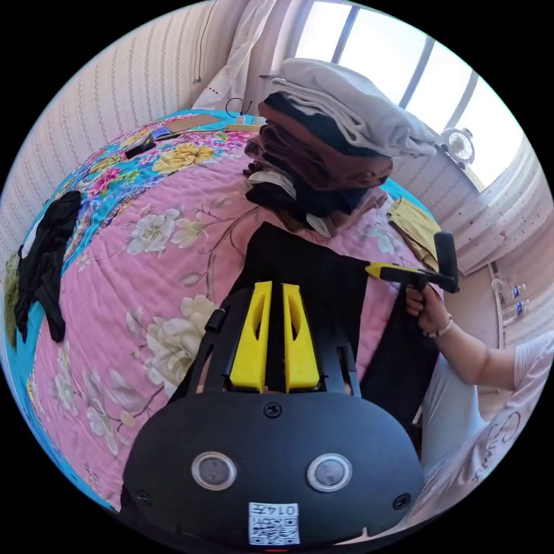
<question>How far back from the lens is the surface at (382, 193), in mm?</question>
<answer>355 mm</answer>
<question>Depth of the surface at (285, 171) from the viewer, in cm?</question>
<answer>31.2 cm</answer>
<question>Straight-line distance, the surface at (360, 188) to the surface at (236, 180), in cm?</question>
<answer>31.8 cm</answer>
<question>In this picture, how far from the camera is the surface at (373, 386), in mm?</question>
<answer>218 mm</answer>
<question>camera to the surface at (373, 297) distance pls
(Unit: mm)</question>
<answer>313 mm</answer>
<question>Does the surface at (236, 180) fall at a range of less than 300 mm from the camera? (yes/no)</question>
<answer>no</answer>
